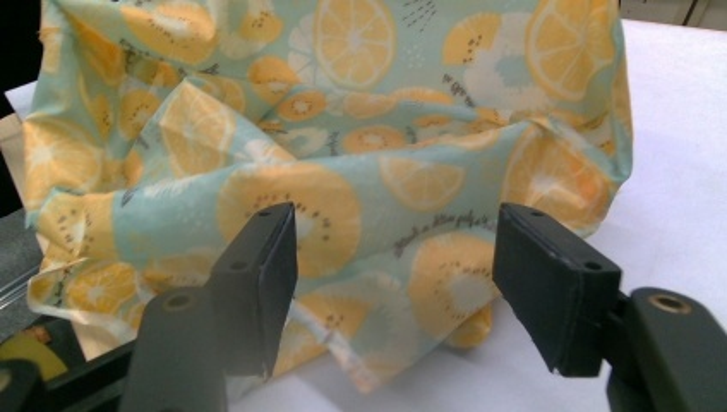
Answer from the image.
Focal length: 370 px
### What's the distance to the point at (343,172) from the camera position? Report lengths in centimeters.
12.5 centimetres

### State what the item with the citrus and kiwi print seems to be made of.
Thin fabric, it seems.

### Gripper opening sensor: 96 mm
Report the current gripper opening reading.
The gripper opening reads 96 mm.

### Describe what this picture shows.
Two dark gripper fingers are in front of a crumpled pale green sheet printed with yellow and orange fruit slices, lying on a white surface.

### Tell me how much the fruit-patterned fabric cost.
Can't tell from the photo.

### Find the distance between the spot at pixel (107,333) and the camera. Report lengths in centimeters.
20.1 centimetres

